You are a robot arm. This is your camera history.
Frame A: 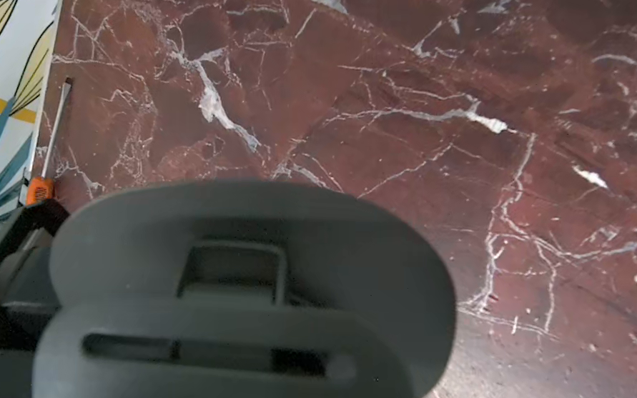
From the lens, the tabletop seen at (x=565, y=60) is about 0.247 metres away.
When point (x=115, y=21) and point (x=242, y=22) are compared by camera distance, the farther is point (x=115, y=21).
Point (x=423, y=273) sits 0.087 metres from the camera.
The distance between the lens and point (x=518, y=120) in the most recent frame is 0.259 metres.
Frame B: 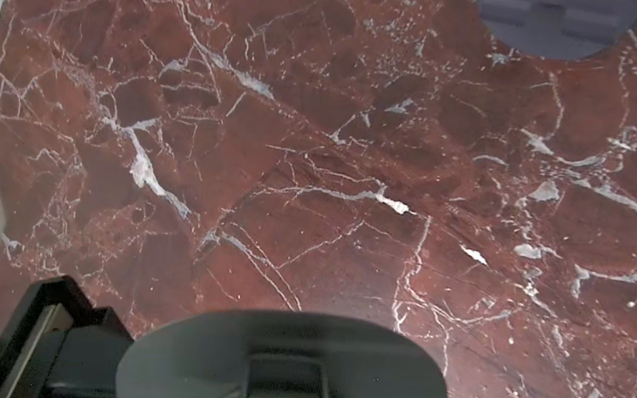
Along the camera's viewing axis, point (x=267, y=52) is 0.337 metres out.
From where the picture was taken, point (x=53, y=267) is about 0.403 metres away.
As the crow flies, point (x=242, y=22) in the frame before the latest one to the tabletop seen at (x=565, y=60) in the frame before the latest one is 0.208 metres.
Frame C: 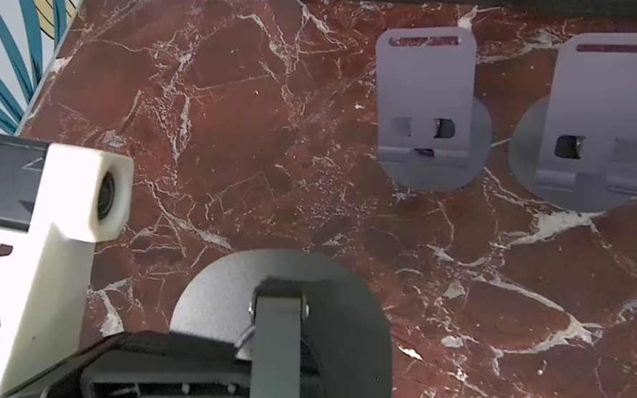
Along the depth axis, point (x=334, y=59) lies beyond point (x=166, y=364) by 0.279 metres.
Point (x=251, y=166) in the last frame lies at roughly 0.423 metres from the camera.
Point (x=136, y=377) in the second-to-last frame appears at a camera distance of 0.112 metres.
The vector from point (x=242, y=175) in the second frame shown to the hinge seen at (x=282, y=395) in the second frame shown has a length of 0.251 metres.
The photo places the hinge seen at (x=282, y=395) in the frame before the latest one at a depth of 0.101 metres.
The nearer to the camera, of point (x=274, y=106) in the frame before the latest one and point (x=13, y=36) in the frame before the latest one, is point (x=274, y=106) in the frame before the latest one.
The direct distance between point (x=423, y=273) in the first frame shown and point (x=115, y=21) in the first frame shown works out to 0.416 metres.
